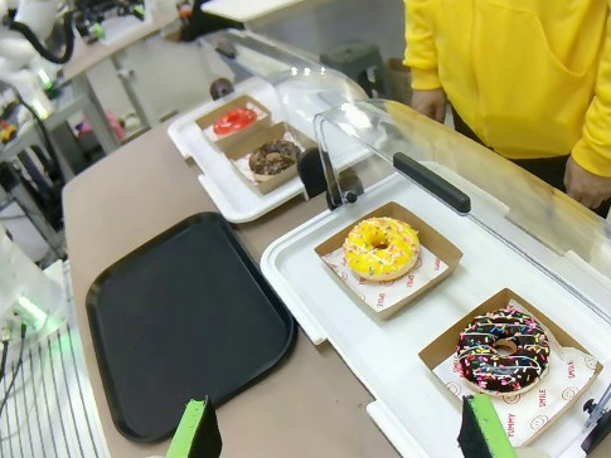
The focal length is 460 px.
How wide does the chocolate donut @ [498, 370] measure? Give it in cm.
9.5 centimeters
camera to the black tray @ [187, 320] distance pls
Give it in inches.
26.0 inches
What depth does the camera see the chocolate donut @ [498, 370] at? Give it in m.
0.430 meters
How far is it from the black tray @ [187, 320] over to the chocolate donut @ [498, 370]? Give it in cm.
46.0 centimeters
